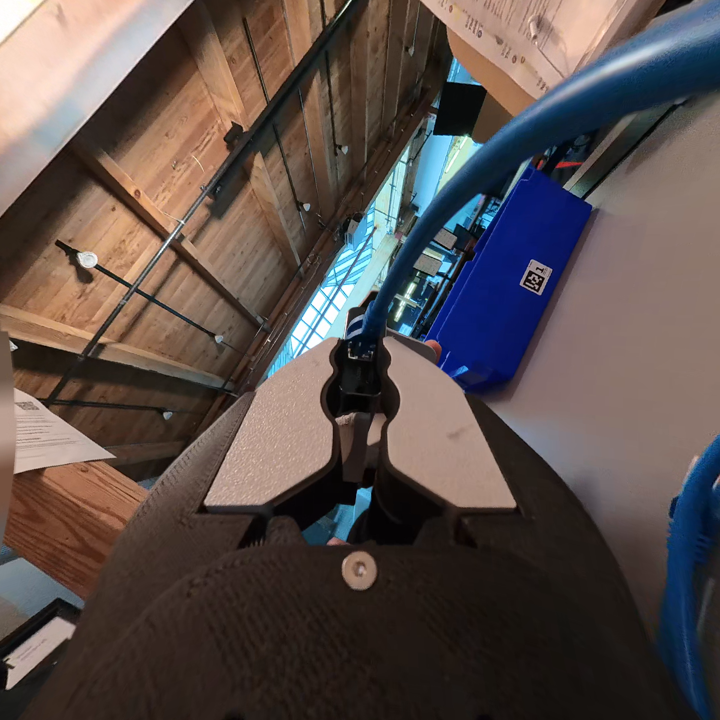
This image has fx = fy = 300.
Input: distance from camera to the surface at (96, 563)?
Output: The camera is 67.4 centimeters from the surface at (96, 563).
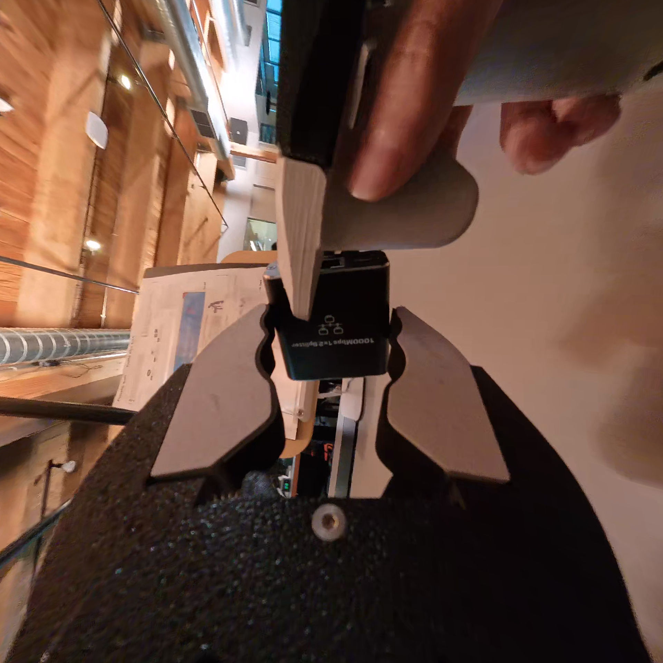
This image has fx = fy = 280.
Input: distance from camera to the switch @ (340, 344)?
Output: The camera is 12.9 centimeters from the switch @ (340, 344).
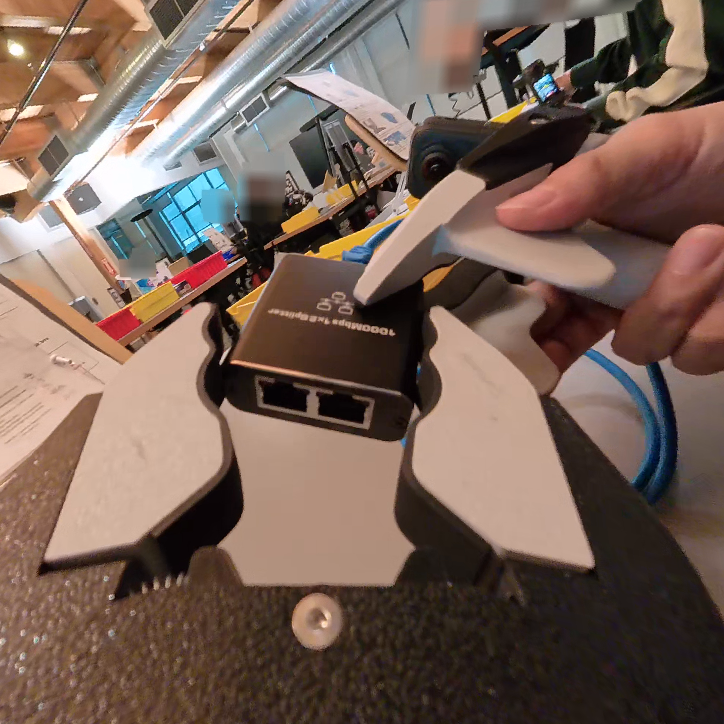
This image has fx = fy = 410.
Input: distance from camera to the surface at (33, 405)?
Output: The camera is 40.0 centimeters from the surface at (33, 405).
